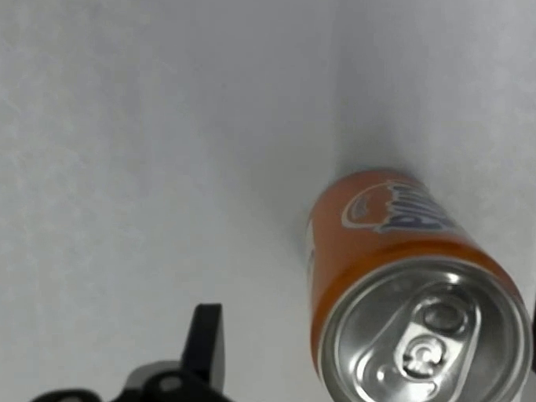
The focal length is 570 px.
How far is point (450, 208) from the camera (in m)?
0.24
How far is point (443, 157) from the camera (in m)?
0.23
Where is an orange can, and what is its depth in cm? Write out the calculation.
Position in the image: (420, 323)
Edge pixels: (325, 384), (474, 243)
Size in pixels = sqrt((474 - 325)^2 + (384 - 243)^2) = 205 px
Actual size: about 5.2 cm
Distance from the camera = focal length * actual size / size in pixels = 570 * 5.2 / 205 = 14.5 cm
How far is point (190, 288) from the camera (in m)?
0.26
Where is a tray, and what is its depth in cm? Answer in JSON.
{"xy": [92, 134], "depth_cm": 23.4}
